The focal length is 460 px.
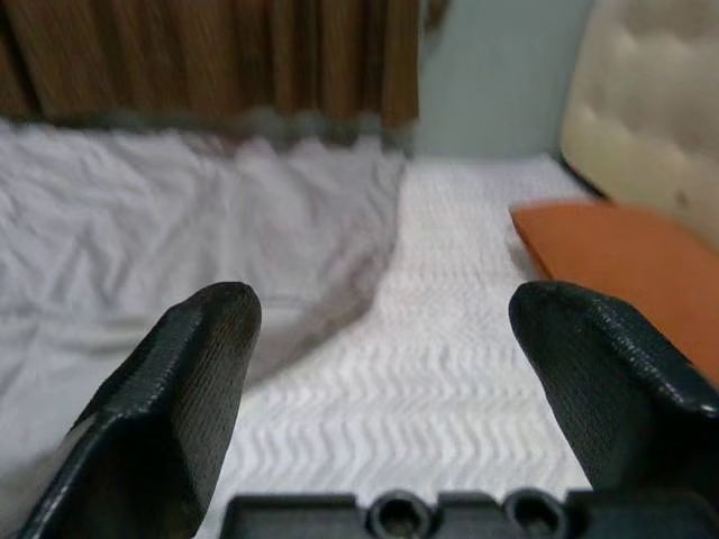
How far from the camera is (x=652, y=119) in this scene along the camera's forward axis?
29.67 inches

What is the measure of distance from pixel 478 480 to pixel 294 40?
36.17 inches

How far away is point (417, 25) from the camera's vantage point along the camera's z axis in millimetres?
946

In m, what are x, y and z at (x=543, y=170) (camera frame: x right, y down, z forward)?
(0.434, -0.227, 1.080)

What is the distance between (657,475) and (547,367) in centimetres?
3.0

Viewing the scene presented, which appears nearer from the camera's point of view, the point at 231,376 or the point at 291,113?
the point at 231,376

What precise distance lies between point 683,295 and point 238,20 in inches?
37.14

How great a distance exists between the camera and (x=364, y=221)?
776mm

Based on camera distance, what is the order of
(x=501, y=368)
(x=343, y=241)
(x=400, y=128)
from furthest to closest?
(x=400, y=128) → (x=343, y=241) → (x=501, y=368)

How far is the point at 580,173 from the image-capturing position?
98.9cm

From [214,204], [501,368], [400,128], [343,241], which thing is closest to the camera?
[501,368]

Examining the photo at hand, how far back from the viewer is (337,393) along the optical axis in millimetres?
470

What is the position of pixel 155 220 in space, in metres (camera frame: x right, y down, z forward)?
(-0.356, -0.079, 0.793)

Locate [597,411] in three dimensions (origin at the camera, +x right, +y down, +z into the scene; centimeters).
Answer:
(3.9, 2.4, 7.5)

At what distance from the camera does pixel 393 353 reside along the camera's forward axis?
52.3 cm

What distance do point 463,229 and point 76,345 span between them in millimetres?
607

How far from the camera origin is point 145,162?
1013 mm

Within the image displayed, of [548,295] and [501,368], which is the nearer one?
[548,295]

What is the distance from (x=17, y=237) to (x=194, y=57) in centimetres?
49.6

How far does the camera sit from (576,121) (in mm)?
995

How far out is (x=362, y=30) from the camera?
0.969 m

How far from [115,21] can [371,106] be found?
0.603 meters

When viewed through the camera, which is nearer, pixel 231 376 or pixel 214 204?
pixel 231 376
